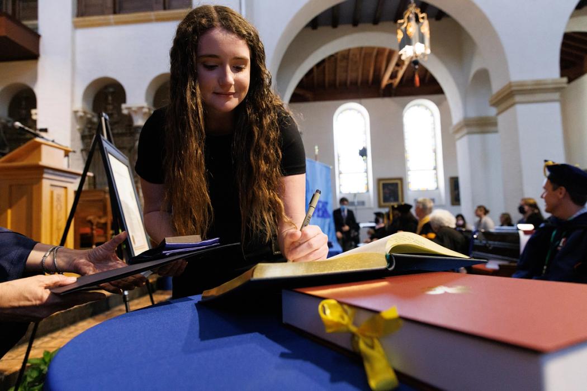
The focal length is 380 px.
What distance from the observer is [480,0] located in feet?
23.5

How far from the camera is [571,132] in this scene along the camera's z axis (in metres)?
12.3

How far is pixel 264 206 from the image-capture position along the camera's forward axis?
112 cm

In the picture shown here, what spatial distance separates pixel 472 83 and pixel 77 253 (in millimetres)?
10703

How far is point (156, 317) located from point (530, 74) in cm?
813

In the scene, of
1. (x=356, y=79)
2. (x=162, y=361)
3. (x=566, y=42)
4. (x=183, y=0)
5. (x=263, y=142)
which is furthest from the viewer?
(x=356, y=79)

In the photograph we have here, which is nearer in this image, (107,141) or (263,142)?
(263,142)

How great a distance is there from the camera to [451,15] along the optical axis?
26.1 ft

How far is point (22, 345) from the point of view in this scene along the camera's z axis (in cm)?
232

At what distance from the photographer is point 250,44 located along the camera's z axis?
1.16 metres

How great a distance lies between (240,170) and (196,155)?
14 centimetres

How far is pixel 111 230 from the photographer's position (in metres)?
7.73

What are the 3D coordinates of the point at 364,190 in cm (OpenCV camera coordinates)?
(283, -21, 1505)

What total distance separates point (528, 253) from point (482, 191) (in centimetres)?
751

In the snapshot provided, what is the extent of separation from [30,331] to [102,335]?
2.50 metres

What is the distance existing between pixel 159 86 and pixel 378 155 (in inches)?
352

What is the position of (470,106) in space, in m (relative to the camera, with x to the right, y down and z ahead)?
(4.64, -2.34, 9.95)

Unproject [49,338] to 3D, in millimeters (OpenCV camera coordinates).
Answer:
(-1598, 935, 2484)

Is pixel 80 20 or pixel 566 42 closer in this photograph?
pixel 80 20

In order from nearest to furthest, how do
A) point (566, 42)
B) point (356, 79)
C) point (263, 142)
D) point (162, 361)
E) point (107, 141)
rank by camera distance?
point (162, 361) < point (263, 142) < point (107, 141) < point (566, 42) < point (356, 79)

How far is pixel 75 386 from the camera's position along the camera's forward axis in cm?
37

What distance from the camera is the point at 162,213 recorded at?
1174 millimetres

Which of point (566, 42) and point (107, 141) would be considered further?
point (566, 42)
